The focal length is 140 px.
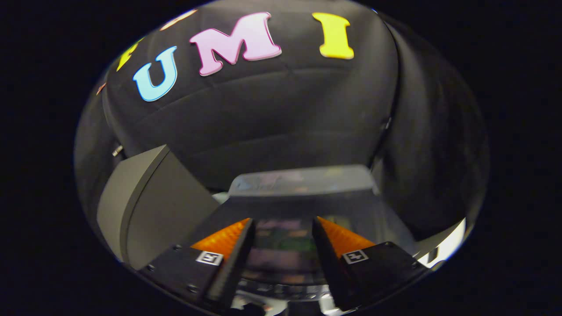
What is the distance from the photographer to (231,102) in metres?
0.451

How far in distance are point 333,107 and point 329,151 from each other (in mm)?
215

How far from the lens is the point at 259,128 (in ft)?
1.728

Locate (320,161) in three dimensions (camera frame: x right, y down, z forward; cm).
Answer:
(15.8, -1.1, 62.4)

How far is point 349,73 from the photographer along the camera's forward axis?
14.06 inches

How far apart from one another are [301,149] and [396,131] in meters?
0.415

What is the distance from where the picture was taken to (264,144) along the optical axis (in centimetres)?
57.1

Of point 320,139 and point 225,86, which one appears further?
point 320,139

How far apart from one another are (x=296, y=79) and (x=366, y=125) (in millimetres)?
336

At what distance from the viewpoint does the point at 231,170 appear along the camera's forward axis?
2.177 feet

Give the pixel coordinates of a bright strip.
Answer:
(448, 245)

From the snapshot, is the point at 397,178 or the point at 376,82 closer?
the point at 376,82

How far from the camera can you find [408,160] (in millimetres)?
404

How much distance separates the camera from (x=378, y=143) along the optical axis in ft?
1.799

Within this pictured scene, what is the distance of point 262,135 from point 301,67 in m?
0.327

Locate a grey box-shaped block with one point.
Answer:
(145,210)

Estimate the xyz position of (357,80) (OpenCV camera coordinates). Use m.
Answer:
(0.249, -0.332, 0.368)

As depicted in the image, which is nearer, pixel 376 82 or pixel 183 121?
pixel 376 82

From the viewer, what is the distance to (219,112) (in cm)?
47.3

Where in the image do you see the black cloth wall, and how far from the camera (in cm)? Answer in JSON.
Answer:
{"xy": [272, 114], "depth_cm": 48.8}

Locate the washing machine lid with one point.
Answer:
[303,182]
